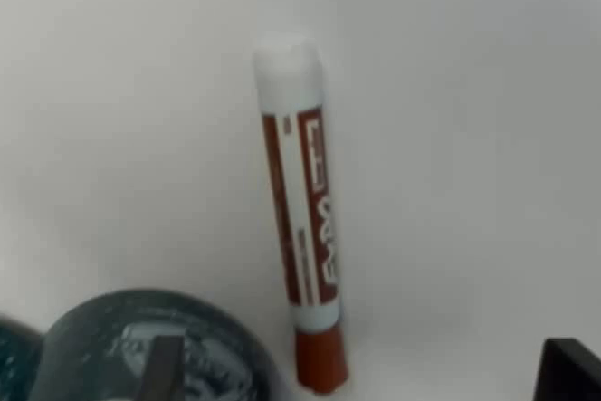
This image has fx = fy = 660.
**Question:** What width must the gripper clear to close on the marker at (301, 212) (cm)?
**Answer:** Around 1.9cm, I'd say.

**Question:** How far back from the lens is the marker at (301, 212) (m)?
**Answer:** The camera is 0.219m from the marker at (301, 212).

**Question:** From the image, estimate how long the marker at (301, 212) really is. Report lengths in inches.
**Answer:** I'd put the marker at (301, 212) at 4.9in.

